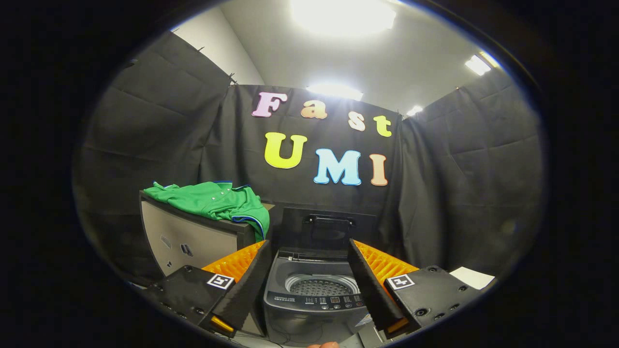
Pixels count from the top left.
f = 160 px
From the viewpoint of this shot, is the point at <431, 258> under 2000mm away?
yes
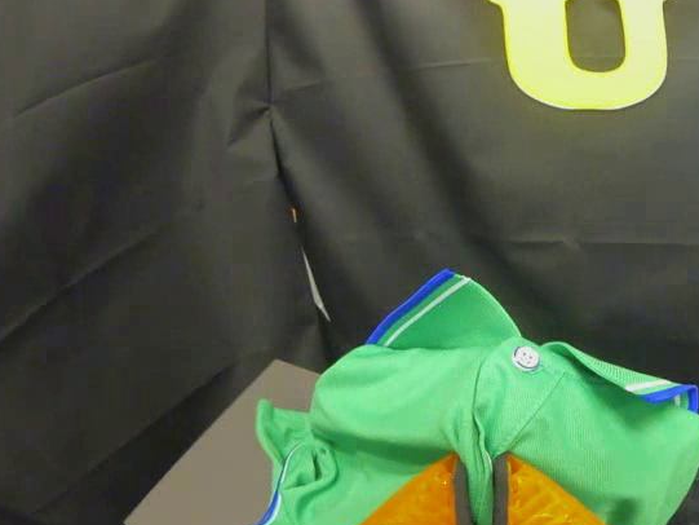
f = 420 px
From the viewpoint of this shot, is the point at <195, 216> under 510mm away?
no
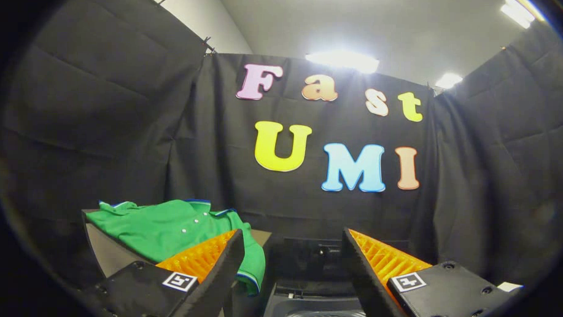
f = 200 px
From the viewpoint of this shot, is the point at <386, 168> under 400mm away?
no
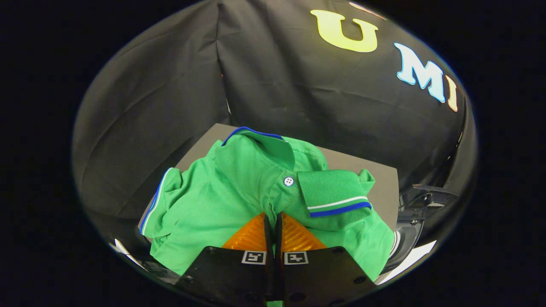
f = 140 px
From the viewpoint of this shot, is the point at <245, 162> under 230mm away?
yes
